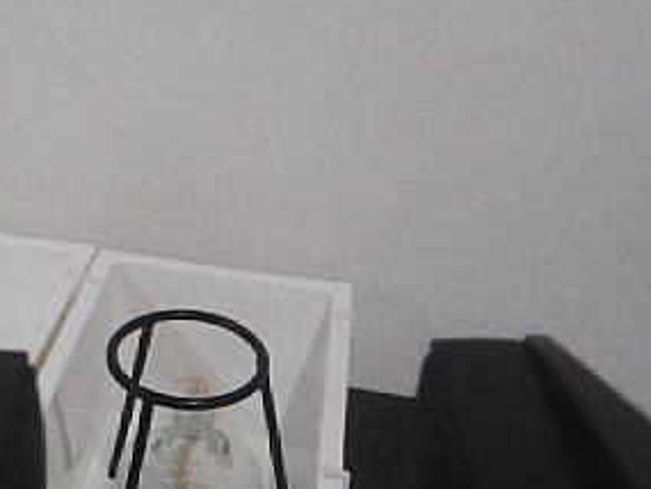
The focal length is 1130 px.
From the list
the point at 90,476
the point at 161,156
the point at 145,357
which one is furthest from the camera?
the point at 161,156

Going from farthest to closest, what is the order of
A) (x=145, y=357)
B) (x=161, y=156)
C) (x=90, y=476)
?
1. (x=161, y=156)
2. (x=90, y=476)
3. (x=145, y=357)

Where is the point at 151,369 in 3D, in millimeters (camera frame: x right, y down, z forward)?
(-94, 67, 617)

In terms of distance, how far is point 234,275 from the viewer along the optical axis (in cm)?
67.7

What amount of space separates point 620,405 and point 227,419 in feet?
1.679

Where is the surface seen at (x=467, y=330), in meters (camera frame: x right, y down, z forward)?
(0.092, 0.055, 0.761)

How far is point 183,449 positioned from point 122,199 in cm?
20.7

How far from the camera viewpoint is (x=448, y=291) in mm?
747

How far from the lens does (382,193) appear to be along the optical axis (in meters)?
0.719

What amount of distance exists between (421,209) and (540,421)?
620 mm

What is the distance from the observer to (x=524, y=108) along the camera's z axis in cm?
68.7

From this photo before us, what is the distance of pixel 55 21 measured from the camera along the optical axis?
26.87 inches

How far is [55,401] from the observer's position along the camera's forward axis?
56.0 centimetres

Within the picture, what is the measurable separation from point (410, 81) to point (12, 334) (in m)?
0.290

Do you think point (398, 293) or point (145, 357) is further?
point (398, 293)

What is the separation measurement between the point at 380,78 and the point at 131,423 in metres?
0.254

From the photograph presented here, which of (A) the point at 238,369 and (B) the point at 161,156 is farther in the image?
(B) the point at 161,156

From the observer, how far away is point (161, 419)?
0.581m

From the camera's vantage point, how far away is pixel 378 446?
734 millimetres

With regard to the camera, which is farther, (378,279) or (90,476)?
(378,279)

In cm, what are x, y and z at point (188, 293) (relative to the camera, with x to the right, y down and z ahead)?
(-8.1, 3.0, 67.7)

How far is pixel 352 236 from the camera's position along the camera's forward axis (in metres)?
0.735
